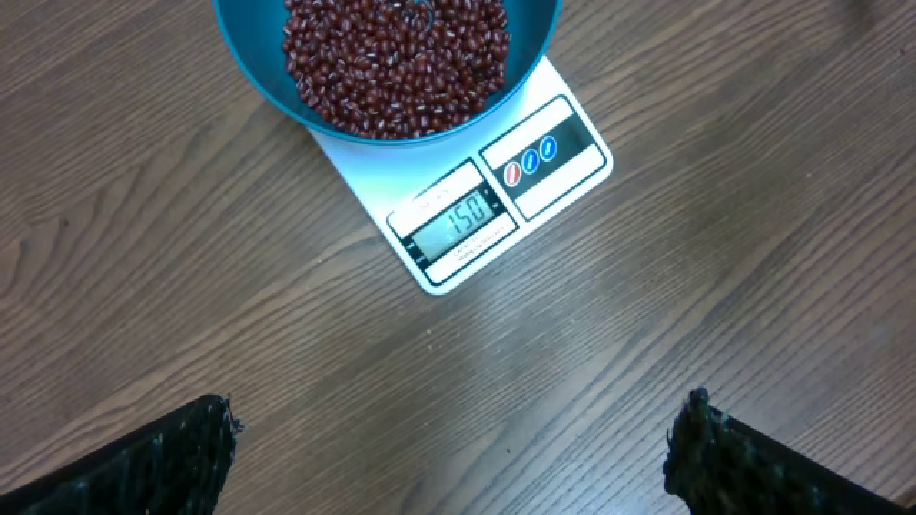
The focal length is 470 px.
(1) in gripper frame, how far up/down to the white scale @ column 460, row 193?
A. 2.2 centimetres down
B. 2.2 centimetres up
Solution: A
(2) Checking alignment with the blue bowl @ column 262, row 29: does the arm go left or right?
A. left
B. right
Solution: A
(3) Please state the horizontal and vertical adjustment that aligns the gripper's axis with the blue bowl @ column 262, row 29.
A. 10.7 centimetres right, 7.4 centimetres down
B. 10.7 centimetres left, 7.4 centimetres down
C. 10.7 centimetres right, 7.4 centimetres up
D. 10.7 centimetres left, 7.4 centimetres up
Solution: D
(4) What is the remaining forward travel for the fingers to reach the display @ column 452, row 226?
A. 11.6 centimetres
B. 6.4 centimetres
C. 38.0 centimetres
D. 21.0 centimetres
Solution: D
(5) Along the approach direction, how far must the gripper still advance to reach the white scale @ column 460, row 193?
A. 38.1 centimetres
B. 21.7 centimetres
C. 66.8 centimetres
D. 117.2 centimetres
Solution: B
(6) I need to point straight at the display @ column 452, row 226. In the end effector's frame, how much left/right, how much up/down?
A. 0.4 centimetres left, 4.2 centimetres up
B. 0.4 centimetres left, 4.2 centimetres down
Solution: B
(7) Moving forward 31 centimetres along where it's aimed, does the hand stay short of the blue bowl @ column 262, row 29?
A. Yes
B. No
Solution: B
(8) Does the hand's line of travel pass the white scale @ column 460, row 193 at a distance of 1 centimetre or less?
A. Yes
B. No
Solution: B
